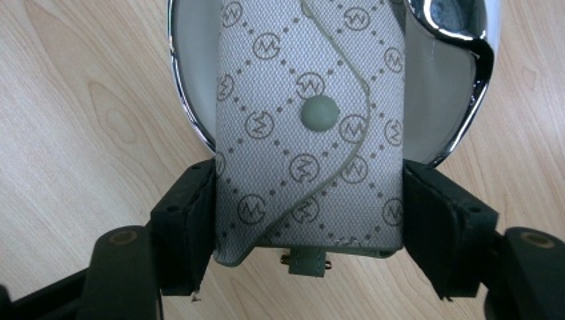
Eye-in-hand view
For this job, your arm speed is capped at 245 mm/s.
Prompt: What's the 3D distance the wooden table at (81, 100) to the white bowl-shaped tray at (428, 100)? Tell me briefly.
Response: Around 197 mm.

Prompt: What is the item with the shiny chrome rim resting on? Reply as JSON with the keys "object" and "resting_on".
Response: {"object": "item with the shiny chrome rim", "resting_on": "light wooden surface"}

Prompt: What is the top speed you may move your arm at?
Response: 245 mm/s

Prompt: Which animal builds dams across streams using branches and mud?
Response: The beaver

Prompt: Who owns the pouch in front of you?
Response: I can't tell who owns the pouch from this photo.

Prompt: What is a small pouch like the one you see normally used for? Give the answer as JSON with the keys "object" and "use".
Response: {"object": "small pouch", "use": "carrying small personal items such as keys or cards"}

Prompt: How far does the grey monogrammed key pouch at (309, 134) lie from the point of view of this shot? Answer in a sentence.
Response: It's about 85 mm away.

